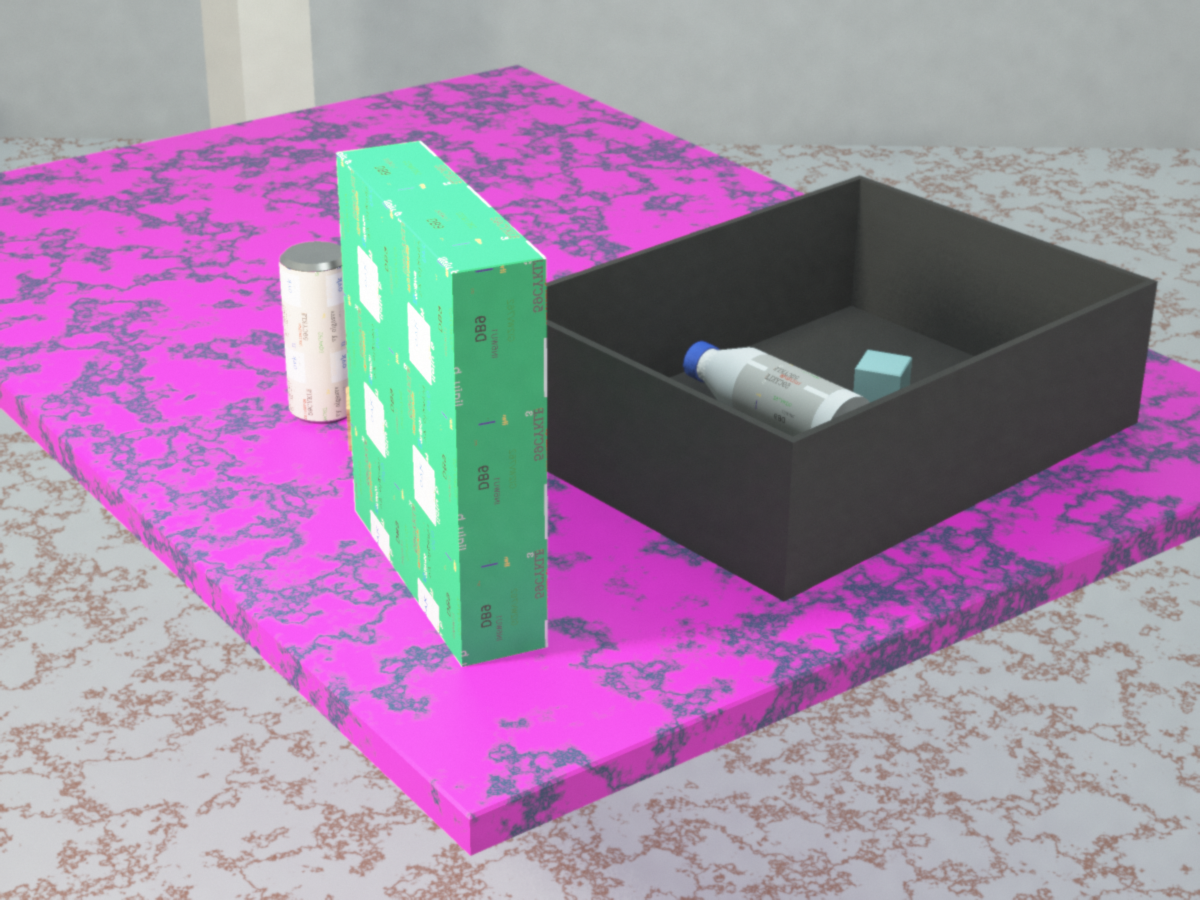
depth of the block at pixel x=881, y=374: 1.64 metres
lens-to-bottle at pixel x=769, y=388 distance: 1.59 metres
the point at x=870, y=326 camera distance: 1.80 metres
the can at pixel x=315, y=331 distance from lens: 1.59 metres
the box at pixel x=448, y=396 range from camera: 1.26 metres
